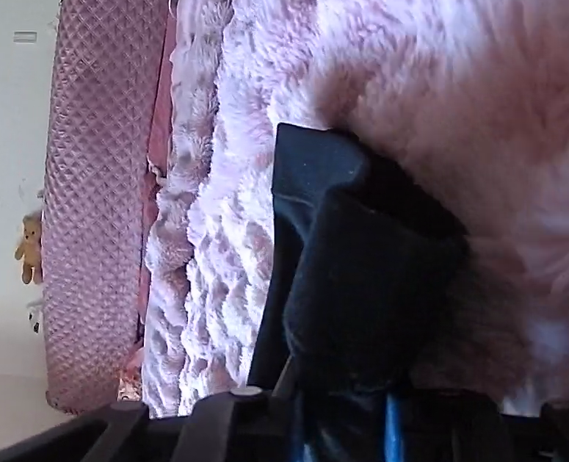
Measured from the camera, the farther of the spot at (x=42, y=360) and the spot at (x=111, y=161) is the spot at (x=42, y=360).
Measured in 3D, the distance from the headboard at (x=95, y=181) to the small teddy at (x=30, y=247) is 0.6m.
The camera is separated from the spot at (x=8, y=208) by 2.3m.
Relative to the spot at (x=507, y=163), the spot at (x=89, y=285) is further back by 2.1m.
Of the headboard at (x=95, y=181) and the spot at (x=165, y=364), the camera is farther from the headboard at (x=95, y=181).
